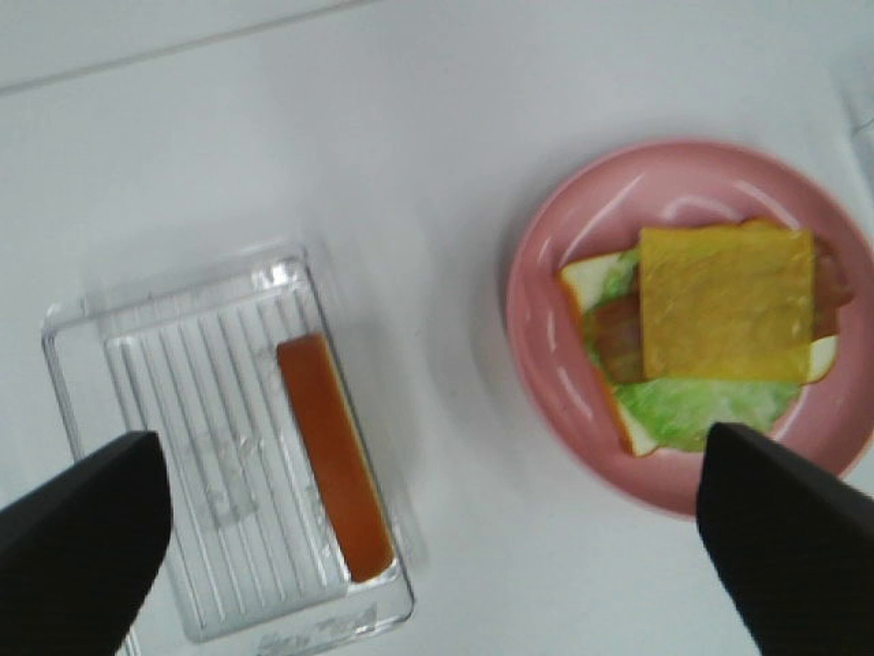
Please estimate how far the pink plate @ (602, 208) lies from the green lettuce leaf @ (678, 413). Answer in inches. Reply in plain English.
Around 4.7 inches, point to point.
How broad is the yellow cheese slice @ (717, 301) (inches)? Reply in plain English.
Around 3.5 inches, I'd say.
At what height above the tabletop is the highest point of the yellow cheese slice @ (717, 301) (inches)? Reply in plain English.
It reaches 1.6 inches.
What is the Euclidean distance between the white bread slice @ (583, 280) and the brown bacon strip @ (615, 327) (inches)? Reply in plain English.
They're about 1.2 inches apart.
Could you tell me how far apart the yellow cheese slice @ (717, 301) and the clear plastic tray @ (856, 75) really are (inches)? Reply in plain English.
About 7.3 inches.
